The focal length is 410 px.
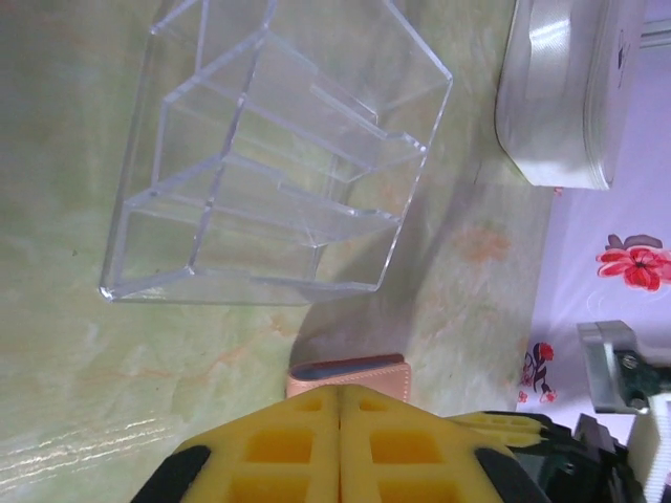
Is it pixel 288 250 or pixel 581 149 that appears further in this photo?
pixel 581 149

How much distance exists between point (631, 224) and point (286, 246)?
2.219ft

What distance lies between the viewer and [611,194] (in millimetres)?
678

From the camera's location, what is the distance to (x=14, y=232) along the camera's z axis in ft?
0.387

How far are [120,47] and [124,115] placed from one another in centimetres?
2.1

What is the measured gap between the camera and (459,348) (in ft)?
1.401

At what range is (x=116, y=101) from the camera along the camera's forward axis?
135 millimetres

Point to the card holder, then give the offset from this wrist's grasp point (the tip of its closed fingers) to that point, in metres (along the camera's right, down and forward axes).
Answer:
(351,373), offset (0.008, 0.036, 0.126)

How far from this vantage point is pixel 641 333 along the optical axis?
0.639 m

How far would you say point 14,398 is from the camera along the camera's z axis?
124 mm

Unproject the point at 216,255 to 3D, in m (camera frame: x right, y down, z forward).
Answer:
(-0.050, 0.002, 0.174)

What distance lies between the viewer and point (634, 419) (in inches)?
7.88

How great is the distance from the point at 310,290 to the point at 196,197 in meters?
0.087

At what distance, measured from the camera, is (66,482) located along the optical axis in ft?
0.456

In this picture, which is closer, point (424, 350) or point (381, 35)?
point (381, 35)

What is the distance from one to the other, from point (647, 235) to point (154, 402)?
2.454 ft

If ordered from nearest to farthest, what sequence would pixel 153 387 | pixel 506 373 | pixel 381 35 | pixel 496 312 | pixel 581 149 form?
pixel 153 387, pixel 381 35, pixel 581 149, pixel 496 312, pixel 506 373

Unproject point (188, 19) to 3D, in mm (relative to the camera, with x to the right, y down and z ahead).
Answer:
(-54, -85, 149)
